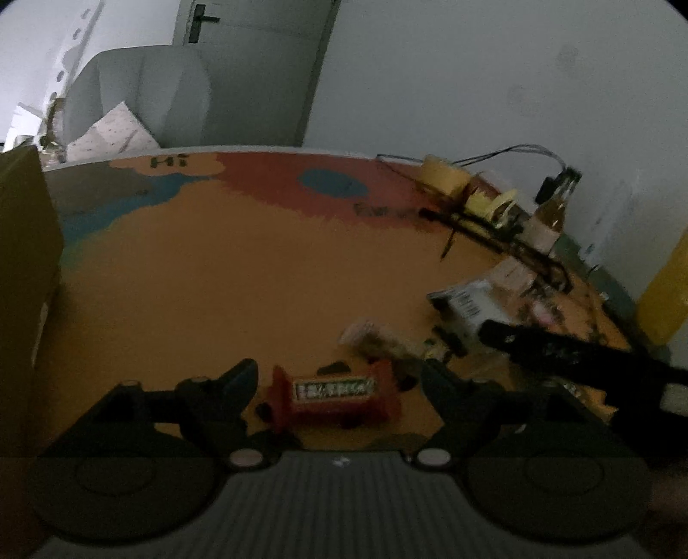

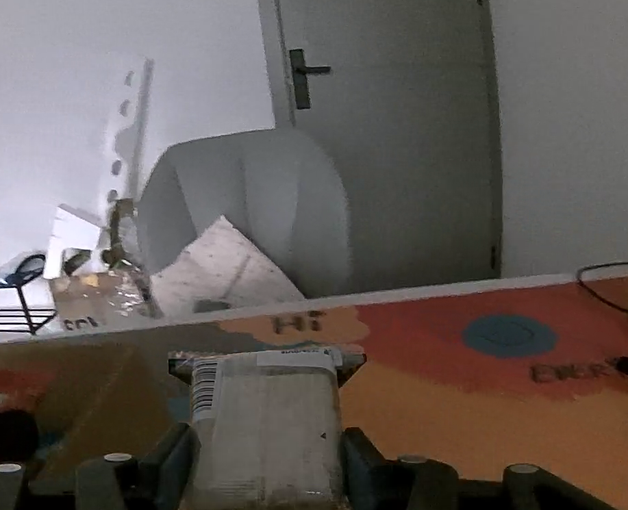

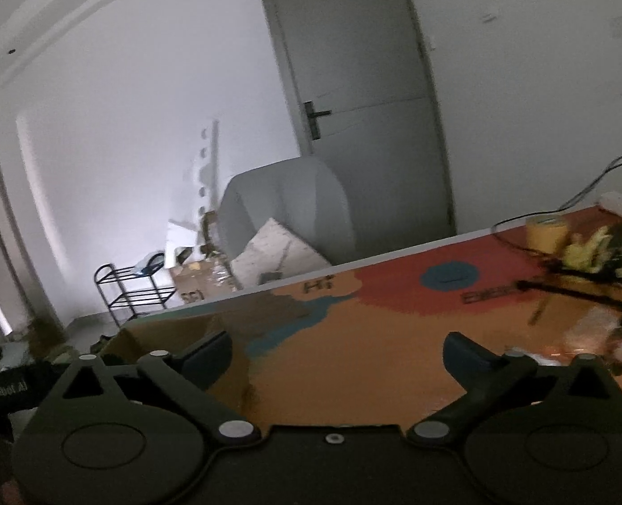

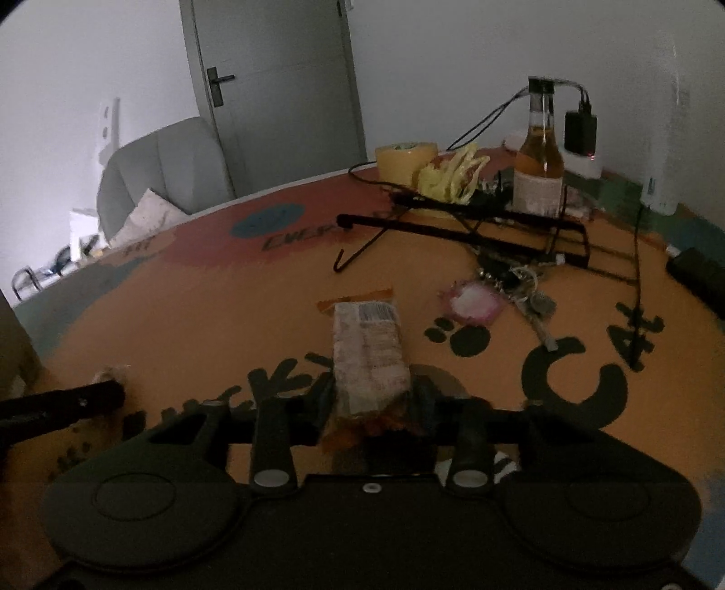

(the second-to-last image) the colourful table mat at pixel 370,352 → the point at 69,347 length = 2.721 m
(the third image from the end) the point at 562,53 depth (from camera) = 1.301 m
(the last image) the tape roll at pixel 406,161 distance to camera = 0.382 m
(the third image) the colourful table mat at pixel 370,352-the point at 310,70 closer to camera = the colourful table mat at pixel 370,352
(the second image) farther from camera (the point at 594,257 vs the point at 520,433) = the point at 594,257
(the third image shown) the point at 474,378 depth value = 0.091 m
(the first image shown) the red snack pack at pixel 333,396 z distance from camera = 0.156 m
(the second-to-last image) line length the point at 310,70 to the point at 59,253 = 2.353 m
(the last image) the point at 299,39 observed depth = 1.408 m
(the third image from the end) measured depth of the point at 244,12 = 1.790 m
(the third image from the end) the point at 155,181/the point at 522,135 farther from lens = the point at 522,135
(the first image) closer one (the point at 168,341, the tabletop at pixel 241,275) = the point at 168,341
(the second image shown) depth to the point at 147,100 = 1.863 m
